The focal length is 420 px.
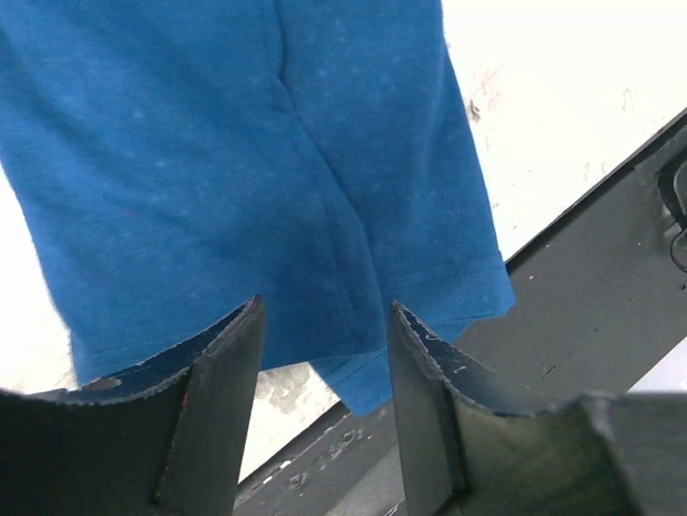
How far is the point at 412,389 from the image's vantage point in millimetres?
98

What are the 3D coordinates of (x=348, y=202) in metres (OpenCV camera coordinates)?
(0.003, -0.024, 0.174)

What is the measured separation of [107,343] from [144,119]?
0.279 ft

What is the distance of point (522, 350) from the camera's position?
22.8 cm

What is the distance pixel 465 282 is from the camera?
7.50 inches

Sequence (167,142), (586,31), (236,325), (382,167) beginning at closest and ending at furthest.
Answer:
(236,325) < (167,142) < (382,167) < (586,31)

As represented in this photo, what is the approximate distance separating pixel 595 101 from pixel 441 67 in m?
0.093

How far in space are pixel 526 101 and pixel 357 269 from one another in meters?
0.119

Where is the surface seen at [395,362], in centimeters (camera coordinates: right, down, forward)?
(1.6, 3.1, 12.7)

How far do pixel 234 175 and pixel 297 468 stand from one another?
143mm

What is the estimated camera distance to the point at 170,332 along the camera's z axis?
0.164 meters

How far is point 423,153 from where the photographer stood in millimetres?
185

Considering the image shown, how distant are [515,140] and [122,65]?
0.173 m

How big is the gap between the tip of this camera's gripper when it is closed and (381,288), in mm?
42

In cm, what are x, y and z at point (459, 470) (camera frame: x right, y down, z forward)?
(1.7, 3.0, 6.1)

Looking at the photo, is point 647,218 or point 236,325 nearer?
point 236,325

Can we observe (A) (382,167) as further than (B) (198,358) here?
Yes

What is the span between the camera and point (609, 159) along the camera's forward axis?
8.73 inches

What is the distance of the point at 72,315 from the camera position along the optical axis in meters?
0.155

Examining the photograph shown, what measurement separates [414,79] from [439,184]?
4.6 cm

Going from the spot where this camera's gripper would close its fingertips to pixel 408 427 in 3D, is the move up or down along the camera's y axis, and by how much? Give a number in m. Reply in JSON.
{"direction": "down", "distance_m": 0.023}

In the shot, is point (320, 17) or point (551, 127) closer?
point (320, 17)

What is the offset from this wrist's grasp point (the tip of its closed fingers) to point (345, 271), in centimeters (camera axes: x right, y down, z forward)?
(0.7, -1.3, 2.5)

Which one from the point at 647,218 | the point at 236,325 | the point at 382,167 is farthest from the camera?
the point at 647,218

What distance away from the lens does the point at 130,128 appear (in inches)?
6.02

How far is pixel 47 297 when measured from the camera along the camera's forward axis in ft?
0.534

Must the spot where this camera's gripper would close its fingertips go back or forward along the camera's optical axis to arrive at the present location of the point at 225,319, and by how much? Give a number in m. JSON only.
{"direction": "back", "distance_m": 0.028}
